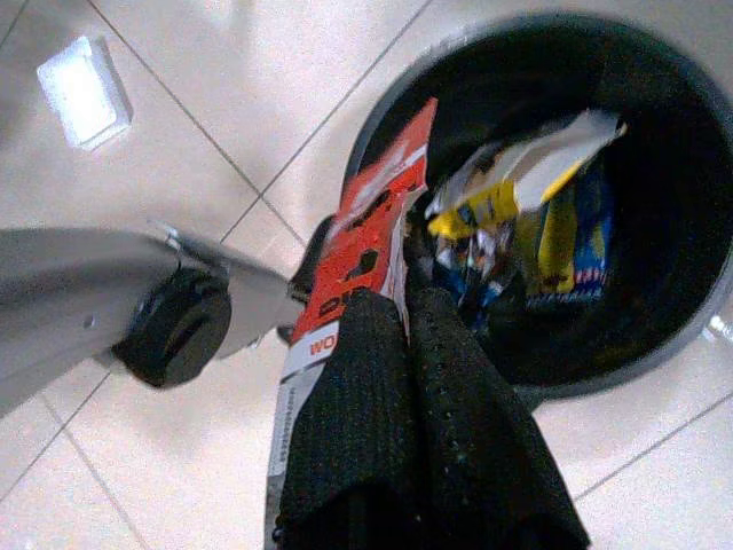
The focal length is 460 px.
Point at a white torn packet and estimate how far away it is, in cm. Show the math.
Position in the image: (83, 91)
Opposite edges: (64, 50), (107, 138)
Size in the image = sqrt((107 - 64)^2 + (138 - 50)^2) = 98 px
Physical size ≈ 15.3 cm
Depth = focal length * physical size / size in the image = 460 * 15.3 / 98 = 71.8 cm
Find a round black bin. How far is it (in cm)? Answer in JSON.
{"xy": [512, 75], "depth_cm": 36.0}
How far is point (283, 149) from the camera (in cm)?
63.4
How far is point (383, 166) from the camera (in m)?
0.179
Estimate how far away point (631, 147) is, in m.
0.371
